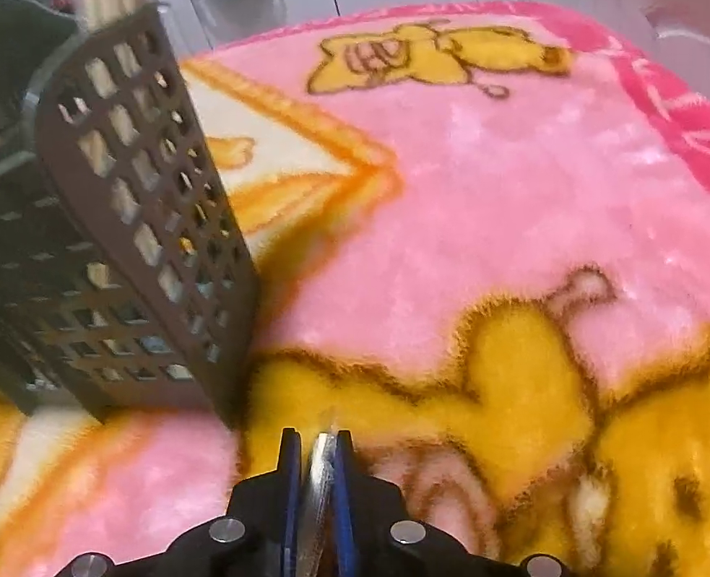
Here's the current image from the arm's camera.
- What's the z-distance of the surface at (x=375, y=575) from the camera? I need it in centimetres.
- 6.6 centimetres
- Measure the straight-line distance from the surface at (x=659, y=282) to the surface at (x=491, y=429). I need it in centimetres.
- 9.4 centimetres
- Report the depth value at the surface at (x=586, y=154). I need it in centimetres.
- 20.4 centimetres
